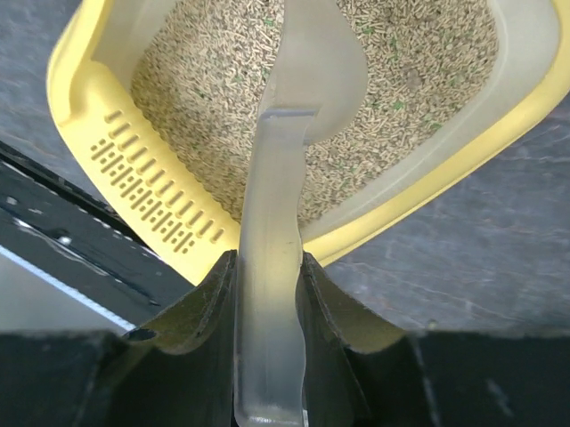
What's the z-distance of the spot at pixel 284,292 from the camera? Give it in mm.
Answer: About 138 mm.
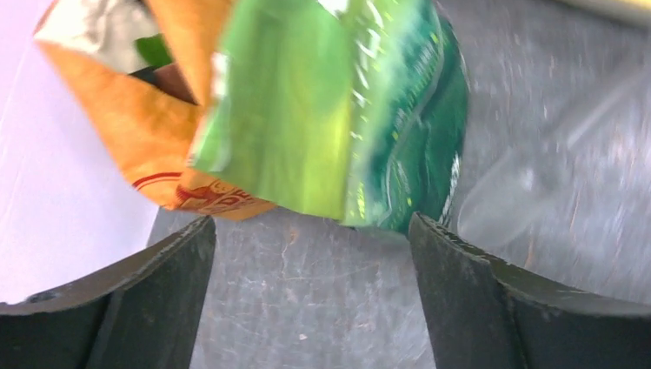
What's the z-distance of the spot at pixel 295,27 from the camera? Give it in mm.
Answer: About 190 mm.
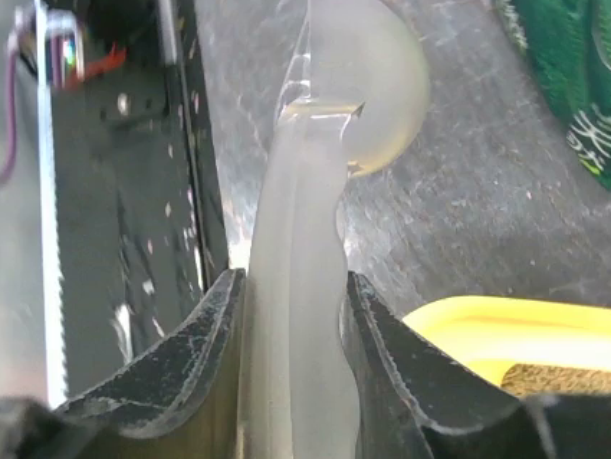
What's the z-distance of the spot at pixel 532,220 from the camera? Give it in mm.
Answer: About 451 mm.
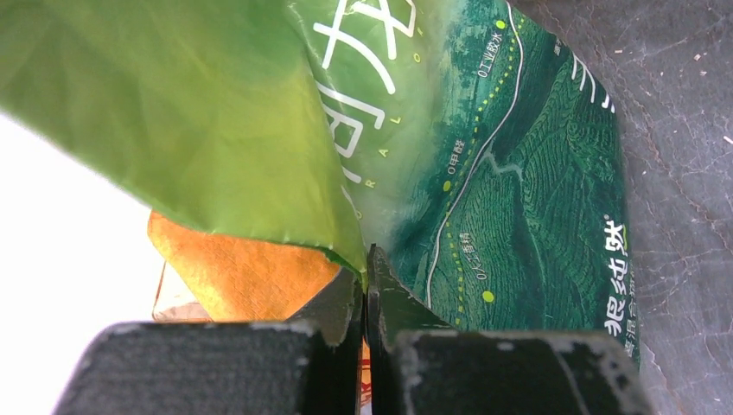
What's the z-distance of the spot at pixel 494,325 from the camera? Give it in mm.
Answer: About 165 mm.
